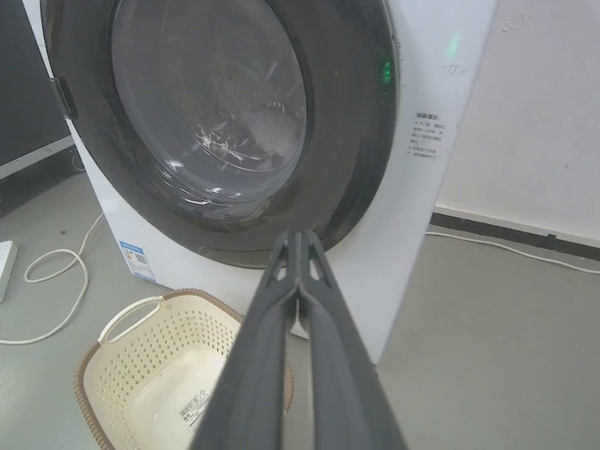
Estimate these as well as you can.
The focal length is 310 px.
- pixel (473, 294) depth value: 75.6 centimetres
- pixel (496, 373) to pixel (47, 285) dist: 105.8 centimetres
- spatial distance pixel (170, 423) to pixel (3, 279): 62.2 centimetres
- distance from camera to pixel (3, 279): 73.7 centimetres
- farther of pixel (583, 244) and pixel (496, 373): pixel (583, 244)
- pixel (47, 285) or pixel (170, 423) farther away: pixel (47, 285)
- distance camera to pixel (113, 355): 48.9 centimetres
